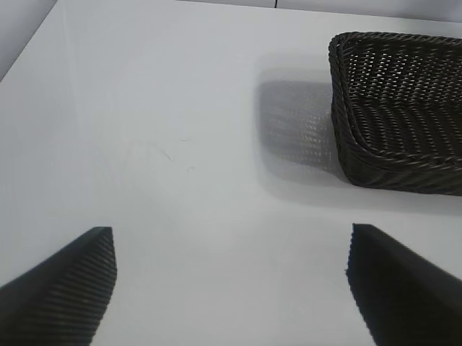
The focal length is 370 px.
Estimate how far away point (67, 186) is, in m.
0.403
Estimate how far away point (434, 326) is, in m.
0.080
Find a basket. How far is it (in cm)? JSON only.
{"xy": [397, 82], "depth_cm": 49.3}
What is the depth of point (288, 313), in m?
0.339
